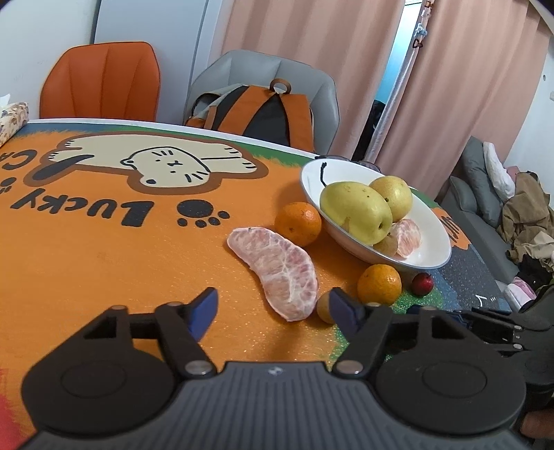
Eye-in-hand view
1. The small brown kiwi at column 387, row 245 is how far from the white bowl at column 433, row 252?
roughly 77 millimeters
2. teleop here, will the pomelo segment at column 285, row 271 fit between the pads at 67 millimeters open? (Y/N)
Y
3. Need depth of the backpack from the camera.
roughly 648 millimeters
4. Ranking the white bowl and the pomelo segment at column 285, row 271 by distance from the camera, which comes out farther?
the white bowl
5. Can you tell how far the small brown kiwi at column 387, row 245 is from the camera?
roughly 245 millimeters
